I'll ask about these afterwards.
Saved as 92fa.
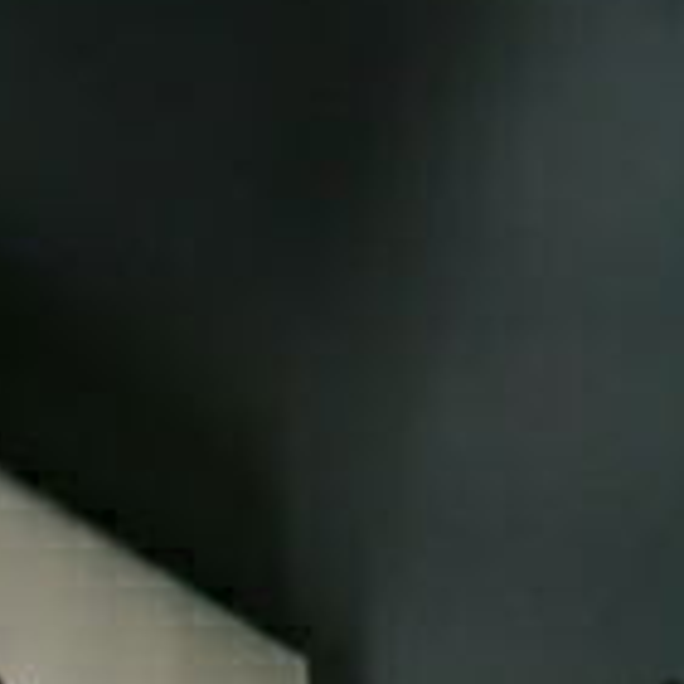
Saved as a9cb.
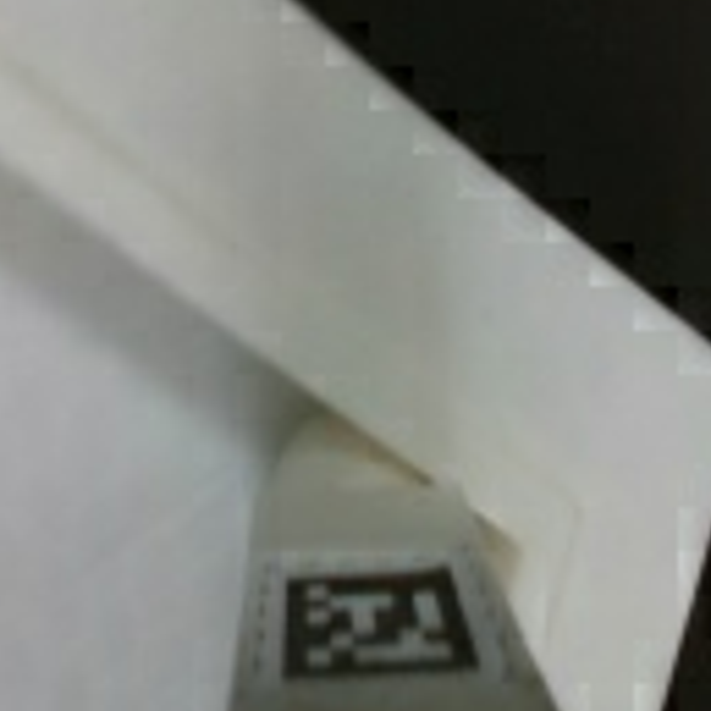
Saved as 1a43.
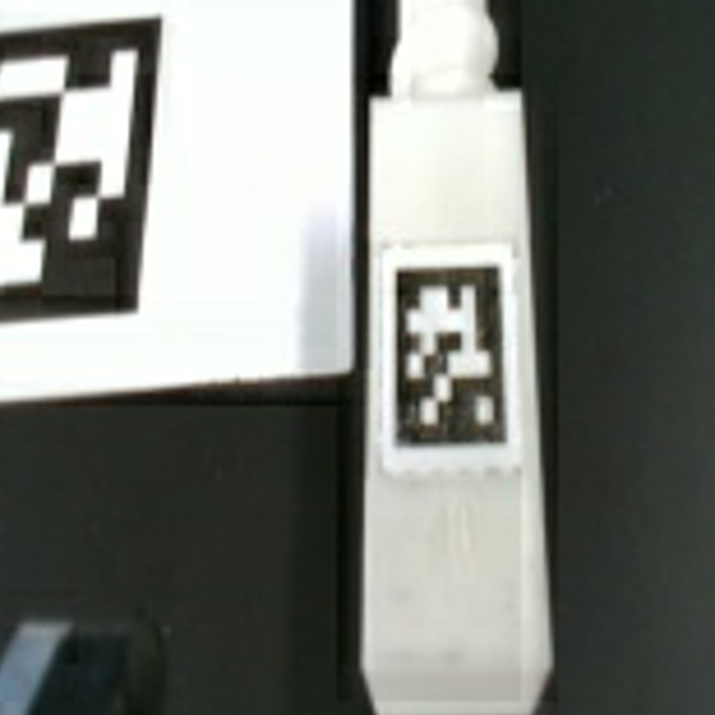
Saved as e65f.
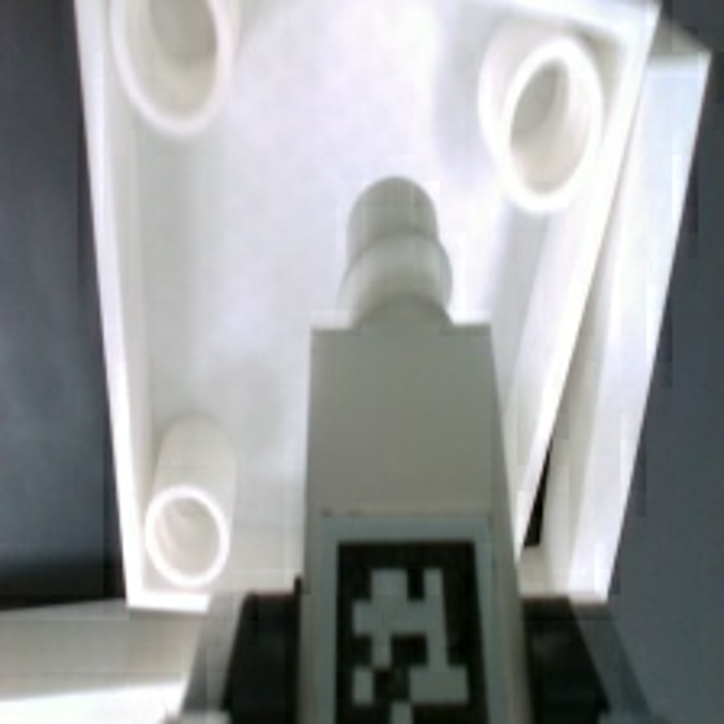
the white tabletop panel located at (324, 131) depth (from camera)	183 millimeters.
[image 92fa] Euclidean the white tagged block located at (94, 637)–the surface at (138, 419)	23 millimeters.
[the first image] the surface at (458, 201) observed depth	139 millimeters.
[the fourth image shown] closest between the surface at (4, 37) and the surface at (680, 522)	The surface at (4, 37).
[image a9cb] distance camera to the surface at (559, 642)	135 millimeters.
